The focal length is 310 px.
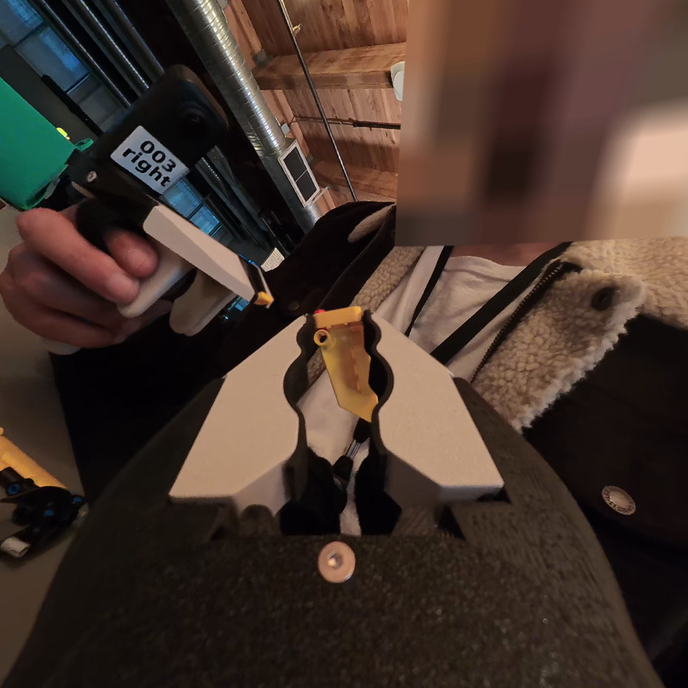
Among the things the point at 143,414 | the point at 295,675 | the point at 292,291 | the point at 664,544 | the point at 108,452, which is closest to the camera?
the point at 295,675

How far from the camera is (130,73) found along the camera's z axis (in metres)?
4.338

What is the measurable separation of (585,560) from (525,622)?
1.9 centimetres

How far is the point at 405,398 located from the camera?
0.087 m

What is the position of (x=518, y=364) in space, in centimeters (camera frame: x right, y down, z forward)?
(11.7, 1.4, 21.0)

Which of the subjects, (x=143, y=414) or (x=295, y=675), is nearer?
(x=295, y=675)

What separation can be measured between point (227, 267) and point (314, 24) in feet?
13.377

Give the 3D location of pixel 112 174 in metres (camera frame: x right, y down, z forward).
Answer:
(-0.114, -0.084, 0.155)

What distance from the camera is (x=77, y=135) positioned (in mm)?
4800

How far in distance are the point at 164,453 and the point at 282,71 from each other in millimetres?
4279

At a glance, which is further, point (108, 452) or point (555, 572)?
point (108, 452)

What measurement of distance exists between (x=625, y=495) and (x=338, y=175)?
4662 mm

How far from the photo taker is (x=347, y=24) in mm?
2748

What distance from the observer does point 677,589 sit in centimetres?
14.7

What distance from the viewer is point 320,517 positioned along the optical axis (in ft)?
0.751

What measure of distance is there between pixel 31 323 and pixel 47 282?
0.108ft

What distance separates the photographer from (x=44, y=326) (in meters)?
0.179

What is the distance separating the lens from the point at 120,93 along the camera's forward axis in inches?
183.89

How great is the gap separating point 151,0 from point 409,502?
5.483m

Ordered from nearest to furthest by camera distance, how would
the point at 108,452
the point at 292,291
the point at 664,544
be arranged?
the point at 664,544
the point at 108,452
the point at 292,291

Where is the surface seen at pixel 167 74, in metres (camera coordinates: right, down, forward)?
(-0.110, -0.168, 0.195)

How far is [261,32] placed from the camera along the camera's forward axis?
3.389m
